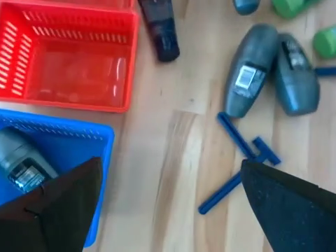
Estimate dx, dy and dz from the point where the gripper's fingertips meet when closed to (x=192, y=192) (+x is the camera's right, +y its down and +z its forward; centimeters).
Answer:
(2.9, 6.6, 18.7)

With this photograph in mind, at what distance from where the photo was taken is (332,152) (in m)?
0.33

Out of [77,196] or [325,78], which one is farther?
[325,78]

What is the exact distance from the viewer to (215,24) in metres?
0.35

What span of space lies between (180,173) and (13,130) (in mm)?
206

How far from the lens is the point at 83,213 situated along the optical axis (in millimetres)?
82

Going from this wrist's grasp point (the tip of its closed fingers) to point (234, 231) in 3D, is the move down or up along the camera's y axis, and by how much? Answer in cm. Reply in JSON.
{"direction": "down", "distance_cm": 11.4}

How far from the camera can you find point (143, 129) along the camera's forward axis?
1.007 feet

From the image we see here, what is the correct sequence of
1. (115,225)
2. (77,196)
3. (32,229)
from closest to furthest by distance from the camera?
(32,229)
(77,196)
(115,225)

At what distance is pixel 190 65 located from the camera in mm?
335

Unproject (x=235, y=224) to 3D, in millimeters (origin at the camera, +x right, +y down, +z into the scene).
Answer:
(85, 127, 294)

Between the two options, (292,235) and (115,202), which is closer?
(292,235)

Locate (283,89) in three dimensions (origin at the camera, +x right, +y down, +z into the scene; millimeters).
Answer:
(144, -45, 293)

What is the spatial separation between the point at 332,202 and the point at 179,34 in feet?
1.04

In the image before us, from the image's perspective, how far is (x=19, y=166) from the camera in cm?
22.3

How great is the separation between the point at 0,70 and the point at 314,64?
412 mm

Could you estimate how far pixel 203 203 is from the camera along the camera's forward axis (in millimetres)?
288

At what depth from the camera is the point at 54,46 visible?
0.30m

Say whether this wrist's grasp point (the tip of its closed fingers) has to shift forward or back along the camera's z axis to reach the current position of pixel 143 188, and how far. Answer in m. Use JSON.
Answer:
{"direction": "forward", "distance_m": 0.179}

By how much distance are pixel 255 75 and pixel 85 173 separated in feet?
0.82

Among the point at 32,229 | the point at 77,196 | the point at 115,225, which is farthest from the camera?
the point at 115,225

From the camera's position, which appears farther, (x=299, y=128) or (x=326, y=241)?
(x=299, y=128)

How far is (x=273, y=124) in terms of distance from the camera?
0.33 metres

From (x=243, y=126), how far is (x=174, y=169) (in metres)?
0.11

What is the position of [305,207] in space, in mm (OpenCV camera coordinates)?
(42, 25, 71)

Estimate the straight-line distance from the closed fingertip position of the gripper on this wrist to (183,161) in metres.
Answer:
0.20

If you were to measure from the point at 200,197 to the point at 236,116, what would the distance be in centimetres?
11.4
